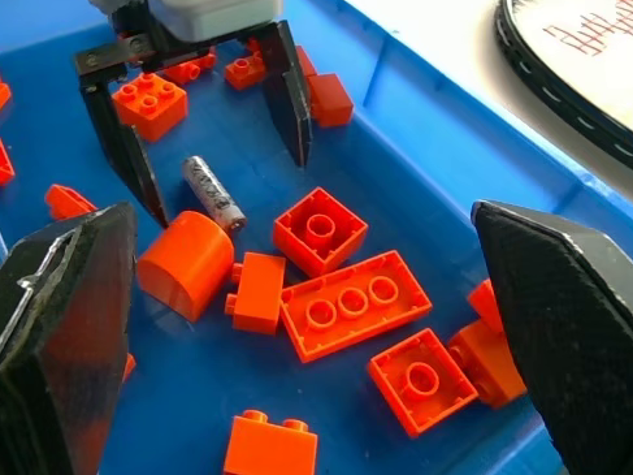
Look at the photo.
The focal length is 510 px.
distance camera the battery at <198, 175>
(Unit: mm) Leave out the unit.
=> 257
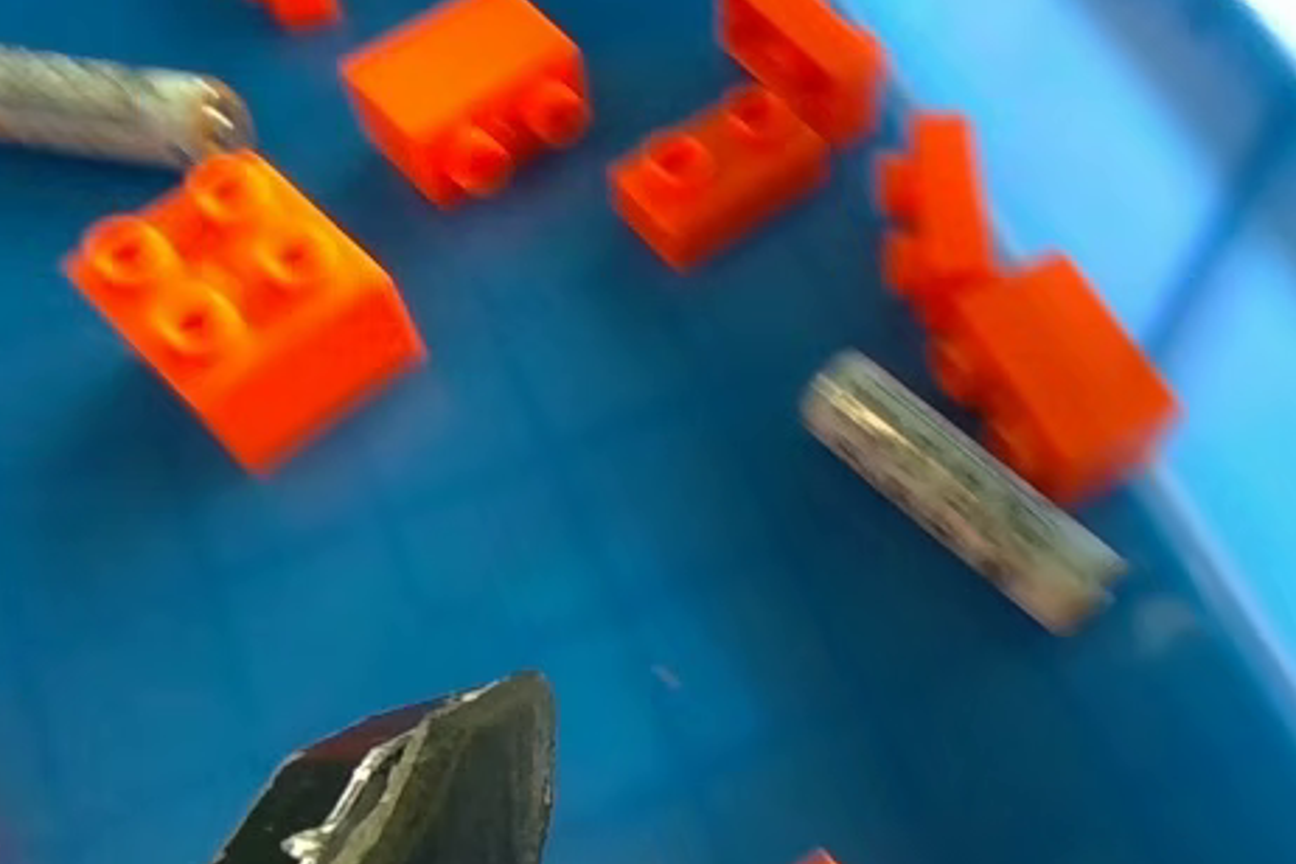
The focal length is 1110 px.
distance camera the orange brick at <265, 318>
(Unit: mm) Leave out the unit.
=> 144
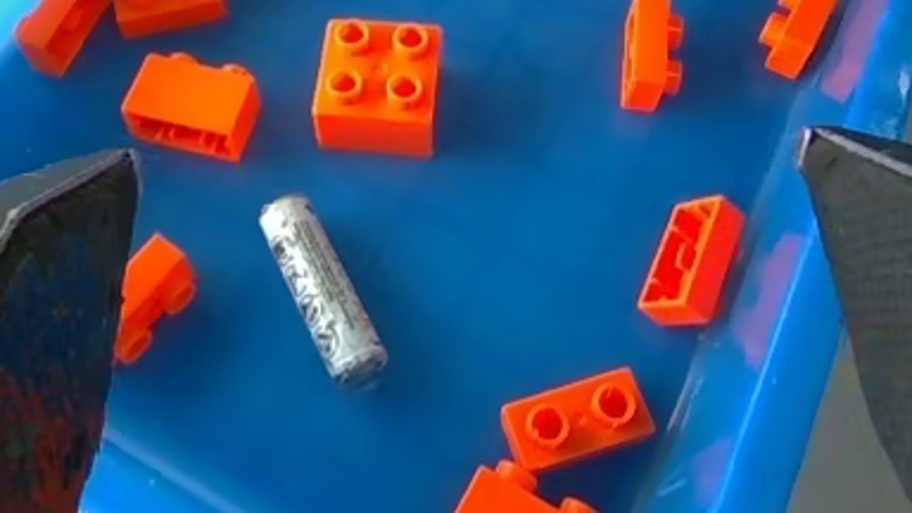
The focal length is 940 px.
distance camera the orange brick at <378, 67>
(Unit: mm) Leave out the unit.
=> 236
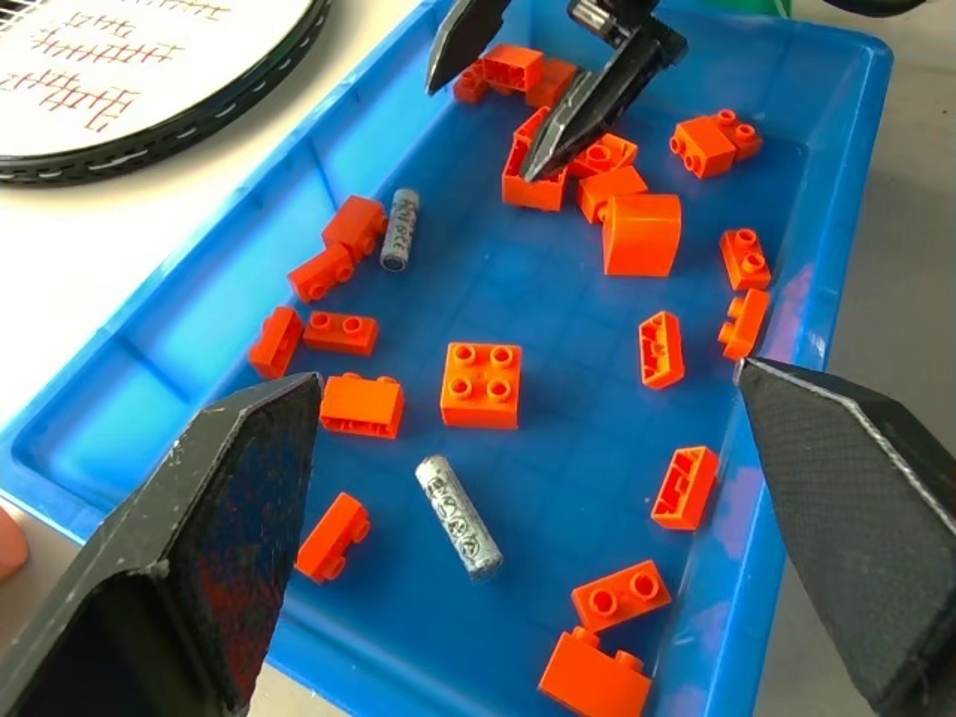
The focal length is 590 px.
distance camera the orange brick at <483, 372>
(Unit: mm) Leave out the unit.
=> 233
